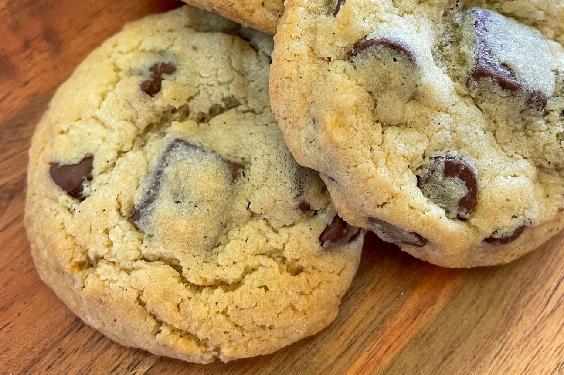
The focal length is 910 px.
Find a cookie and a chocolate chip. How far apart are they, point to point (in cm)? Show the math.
Cookie: pixel (182, 197), depth ≈ 20.7 cm
Chocolate chip: pixel (450, 185), depth ≈ 19.9 cm
Difference across the image ≈ 6.0 cm
Depth difference = 20.7 - 19.9 = 0.8 cm
Distance = √(difference across the image² + depth difference²) = √(6.0² + 0.8²) = 6.1 cm
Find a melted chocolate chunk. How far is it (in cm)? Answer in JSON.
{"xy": [164, 165], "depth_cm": 21.0}
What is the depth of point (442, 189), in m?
0.199
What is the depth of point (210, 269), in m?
0.208
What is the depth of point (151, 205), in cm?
20.8
